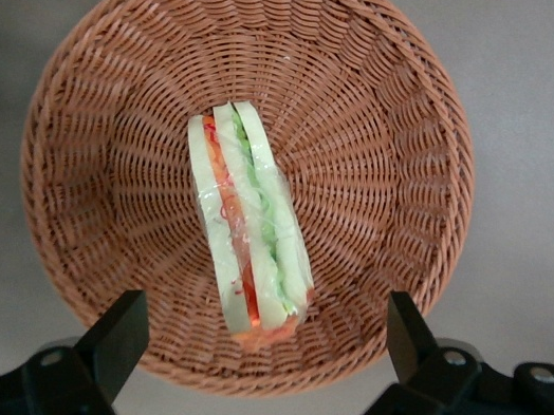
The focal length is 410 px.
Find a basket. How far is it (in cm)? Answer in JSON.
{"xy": [383, 119], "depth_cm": 30.0}
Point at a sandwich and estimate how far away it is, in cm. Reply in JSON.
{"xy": [248, 221], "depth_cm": 22.7}
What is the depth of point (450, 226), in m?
0.26
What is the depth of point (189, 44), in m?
0.29
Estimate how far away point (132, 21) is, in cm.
25.8
